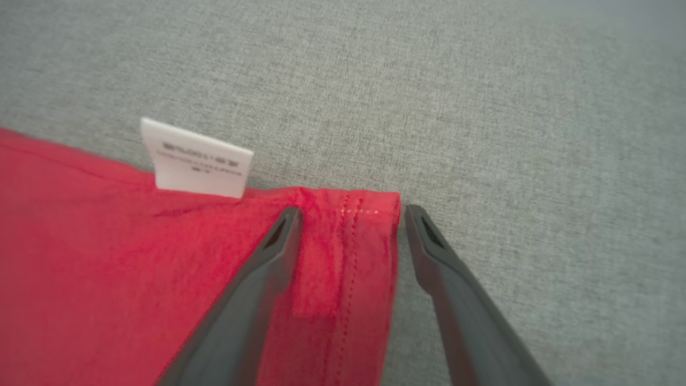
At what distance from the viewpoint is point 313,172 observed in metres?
0.102

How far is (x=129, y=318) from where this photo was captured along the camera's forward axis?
8.9 cm

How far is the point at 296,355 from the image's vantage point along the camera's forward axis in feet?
0.292

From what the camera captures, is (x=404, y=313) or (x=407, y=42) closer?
(x=404, y=313)

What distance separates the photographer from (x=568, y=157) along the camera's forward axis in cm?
10.8

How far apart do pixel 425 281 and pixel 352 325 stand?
3.0cm

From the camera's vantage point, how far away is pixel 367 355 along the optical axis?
89 mm

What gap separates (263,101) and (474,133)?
3.48 inches

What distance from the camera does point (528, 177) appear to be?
105 millimetres

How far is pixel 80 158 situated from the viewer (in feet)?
0.337

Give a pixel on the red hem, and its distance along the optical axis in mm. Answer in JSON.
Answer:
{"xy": [348, 240], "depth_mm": 96}

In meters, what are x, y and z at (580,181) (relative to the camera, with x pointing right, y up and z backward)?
(0.097, 0.004, -0.106)

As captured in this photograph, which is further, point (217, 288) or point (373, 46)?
point (373, 46)

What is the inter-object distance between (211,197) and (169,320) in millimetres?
45

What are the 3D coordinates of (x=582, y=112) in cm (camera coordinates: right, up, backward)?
(10.6, 3.5, -11.4)

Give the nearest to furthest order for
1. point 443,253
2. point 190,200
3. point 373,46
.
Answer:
1. point 443,253
2. point 190,200
3. point 373,46

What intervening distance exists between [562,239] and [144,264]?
15.6cm

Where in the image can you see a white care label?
(195, 161)

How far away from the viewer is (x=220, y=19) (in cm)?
12.3
